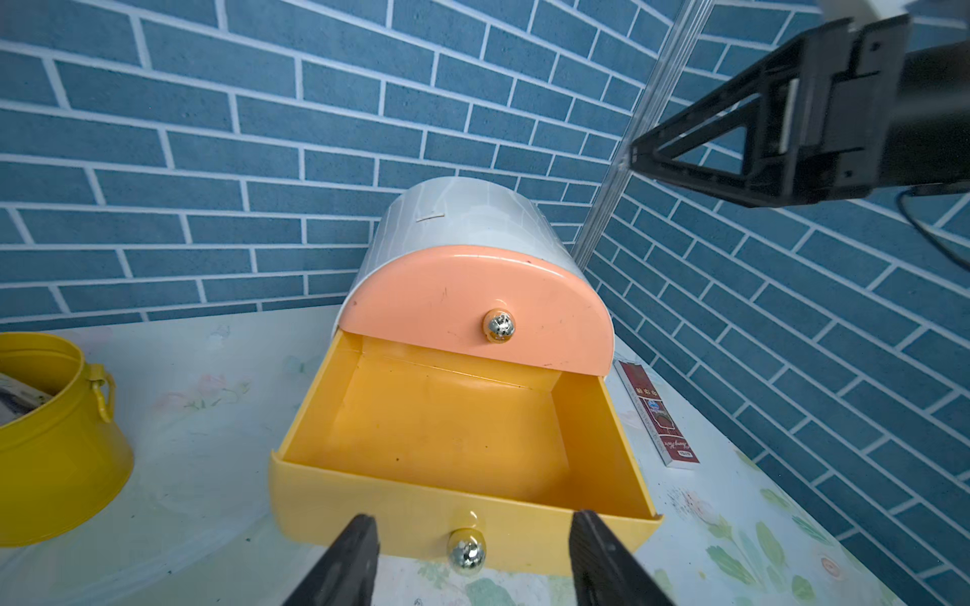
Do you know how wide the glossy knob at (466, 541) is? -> 2.2 cm
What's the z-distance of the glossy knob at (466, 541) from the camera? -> 19.3 cm
